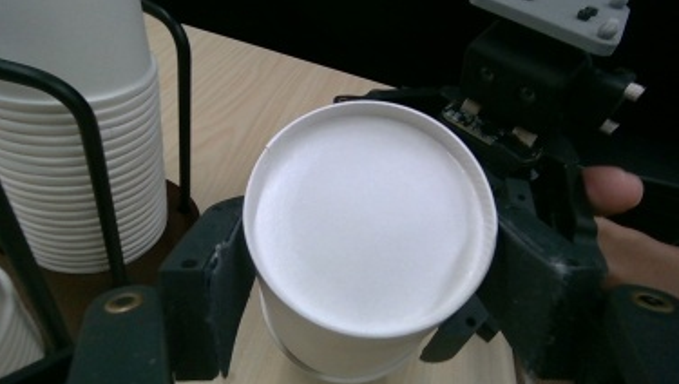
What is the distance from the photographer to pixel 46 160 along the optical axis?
15.0 cm

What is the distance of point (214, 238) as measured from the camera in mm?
80

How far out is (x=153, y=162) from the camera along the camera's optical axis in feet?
0.623

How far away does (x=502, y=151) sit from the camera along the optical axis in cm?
17.0

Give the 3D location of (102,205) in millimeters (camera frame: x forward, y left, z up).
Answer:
(155, 96, -6)

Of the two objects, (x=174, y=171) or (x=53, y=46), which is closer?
(x=53, y=46)

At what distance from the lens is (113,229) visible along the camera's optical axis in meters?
0.166

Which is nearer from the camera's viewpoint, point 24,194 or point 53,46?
point 53,46

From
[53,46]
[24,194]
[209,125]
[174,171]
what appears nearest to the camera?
[53,46]

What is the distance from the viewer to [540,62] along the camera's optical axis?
0.154m

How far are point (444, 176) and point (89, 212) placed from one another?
0.161 m

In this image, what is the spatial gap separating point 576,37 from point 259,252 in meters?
0.131

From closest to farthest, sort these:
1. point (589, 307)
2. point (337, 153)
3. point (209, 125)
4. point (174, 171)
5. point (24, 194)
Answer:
1. point (589, 307)
2. point (337, 153)
3. point (24, 194)
4. point (174, 171)
5. point (209, 125)

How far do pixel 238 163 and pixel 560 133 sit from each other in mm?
223

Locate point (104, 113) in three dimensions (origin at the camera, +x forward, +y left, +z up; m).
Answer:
(0.150, 0.092, 0.031)

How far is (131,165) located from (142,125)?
0.063 ft

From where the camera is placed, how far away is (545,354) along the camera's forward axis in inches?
2.74

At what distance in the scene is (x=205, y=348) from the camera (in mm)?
71

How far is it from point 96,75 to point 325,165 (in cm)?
11.0

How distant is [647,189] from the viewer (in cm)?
32.8

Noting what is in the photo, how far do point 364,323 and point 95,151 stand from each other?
0.119 m

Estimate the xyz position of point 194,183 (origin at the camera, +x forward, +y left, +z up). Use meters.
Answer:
(0.283, 0.106, 0.006)

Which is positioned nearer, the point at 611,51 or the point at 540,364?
the point at 540,364
